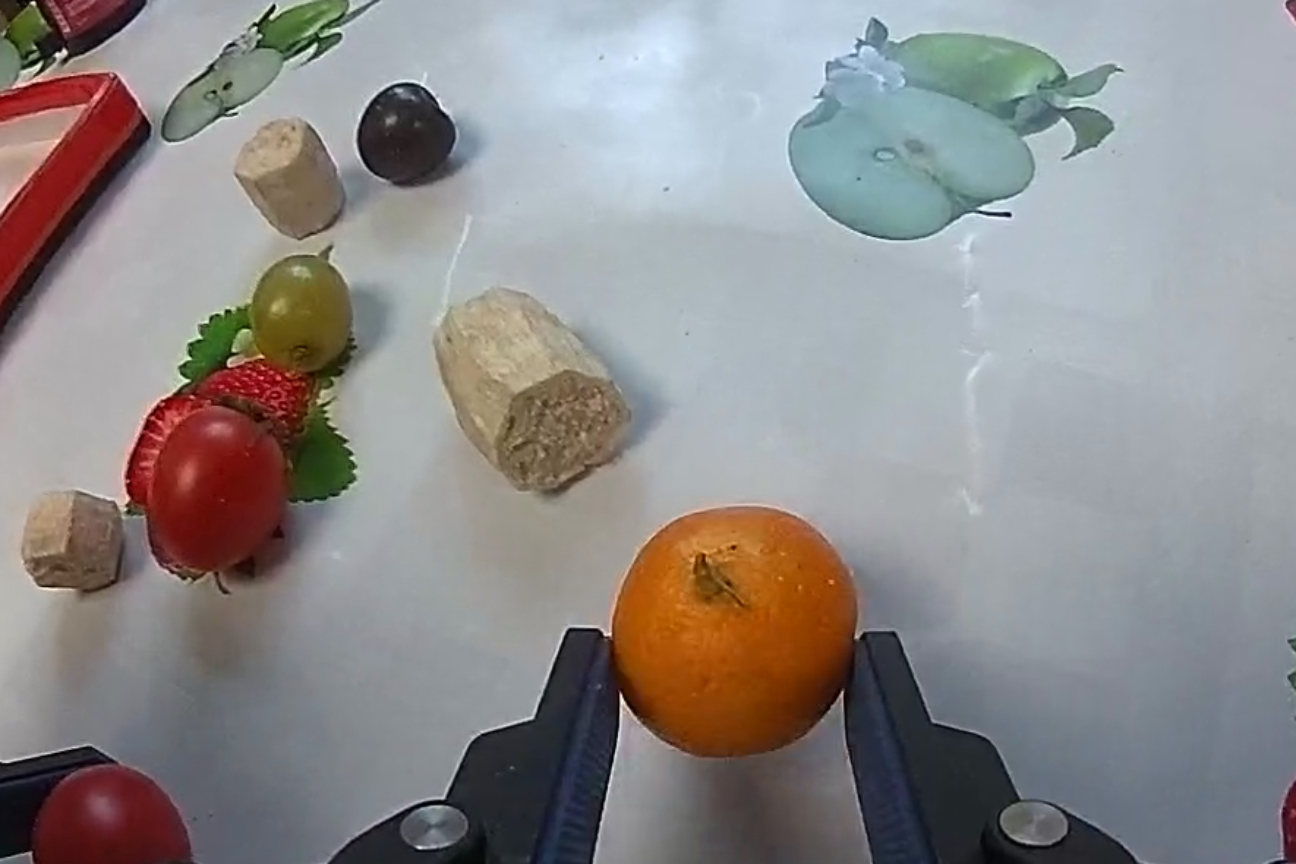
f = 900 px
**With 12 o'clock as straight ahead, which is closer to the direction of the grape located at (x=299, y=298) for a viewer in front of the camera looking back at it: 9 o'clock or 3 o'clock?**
3 o'clock

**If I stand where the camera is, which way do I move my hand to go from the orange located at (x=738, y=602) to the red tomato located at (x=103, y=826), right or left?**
left

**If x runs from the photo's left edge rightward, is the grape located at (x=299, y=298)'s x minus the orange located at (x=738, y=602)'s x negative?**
yes

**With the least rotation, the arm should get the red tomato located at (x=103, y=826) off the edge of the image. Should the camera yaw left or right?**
right

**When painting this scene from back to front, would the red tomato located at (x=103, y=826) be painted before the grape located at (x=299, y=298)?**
no

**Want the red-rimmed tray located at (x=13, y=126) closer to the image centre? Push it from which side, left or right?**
left

